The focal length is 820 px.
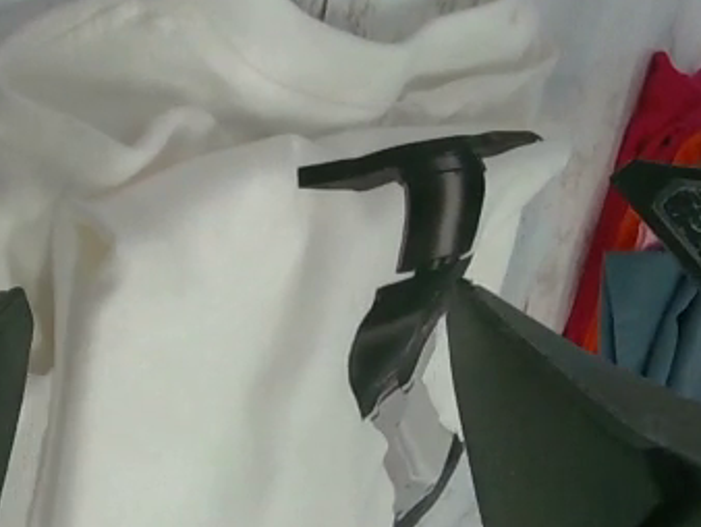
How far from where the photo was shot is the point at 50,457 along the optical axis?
0.627 ft

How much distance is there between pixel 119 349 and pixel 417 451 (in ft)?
0.645

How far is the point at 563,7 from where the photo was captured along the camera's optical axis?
1.259 feet

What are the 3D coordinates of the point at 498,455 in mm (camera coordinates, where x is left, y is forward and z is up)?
(-21, 126, -28)

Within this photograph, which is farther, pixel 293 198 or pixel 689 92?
pixel 689 92

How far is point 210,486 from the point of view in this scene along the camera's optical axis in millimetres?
240

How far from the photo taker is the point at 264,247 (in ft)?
0.735

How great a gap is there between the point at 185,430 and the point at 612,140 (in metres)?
0.362

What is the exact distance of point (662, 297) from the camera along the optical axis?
0.505 m

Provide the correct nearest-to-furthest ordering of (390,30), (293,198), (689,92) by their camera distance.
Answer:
(293,198) < (390,30) < (689,92)

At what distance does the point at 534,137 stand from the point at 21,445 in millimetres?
209

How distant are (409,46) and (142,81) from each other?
0.107 metres

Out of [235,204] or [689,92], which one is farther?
[689,92]

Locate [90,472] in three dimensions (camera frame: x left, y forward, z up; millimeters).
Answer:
(63, 194, -51)

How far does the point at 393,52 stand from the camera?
0.269 meters

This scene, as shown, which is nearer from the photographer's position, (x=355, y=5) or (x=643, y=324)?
(x=355, y=5)

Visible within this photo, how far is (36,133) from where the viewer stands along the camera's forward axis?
0.603ft

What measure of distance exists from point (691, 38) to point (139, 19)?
1.494ft

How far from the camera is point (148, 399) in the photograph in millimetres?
202

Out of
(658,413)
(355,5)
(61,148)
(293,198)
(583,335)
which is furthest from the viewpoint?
(583,335)

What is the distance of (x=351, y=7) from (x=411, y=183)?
0.199ft

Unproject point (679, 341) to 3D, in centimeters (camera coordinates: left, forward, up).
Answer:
(-19.4, 51.7, -4.5)

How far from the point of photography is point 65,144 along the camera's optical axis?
185 millimetres
